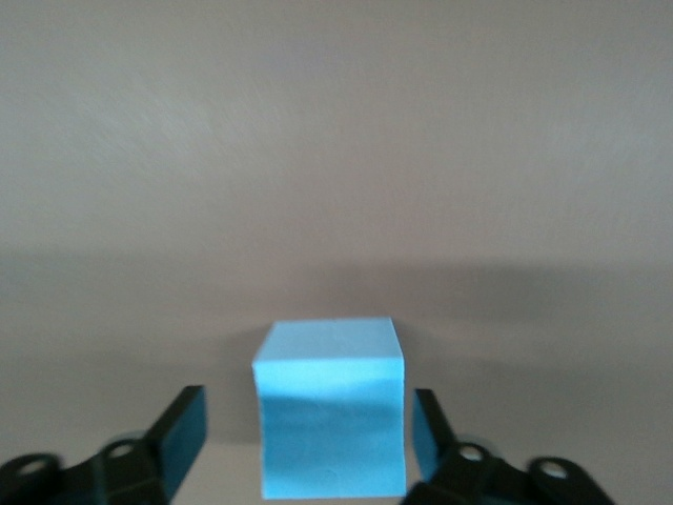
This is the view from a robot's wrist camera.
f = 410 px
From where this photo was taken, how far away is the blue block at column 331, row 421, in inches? The blue block at column 331, row 421 appears at a camera distance of 6.1 inches.
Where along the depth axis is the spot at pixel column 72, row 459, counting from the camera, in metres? The spot at pixel column 72, row 459 sits 0.235 metres from the camera.
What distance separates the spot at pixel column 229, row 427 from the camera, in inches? In camera coordinates, the spot at pixel column 229, row 427 has a depth of 9.1 inches.
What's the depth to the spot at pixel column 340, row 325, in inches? From the viewpoint of this photo, the spot at pixel column 340, row 325 is 8.3 inches away.
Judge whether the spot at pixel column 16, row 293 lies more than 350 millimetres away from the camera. No.
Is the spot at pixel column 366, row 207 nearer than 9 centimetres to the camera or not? No.
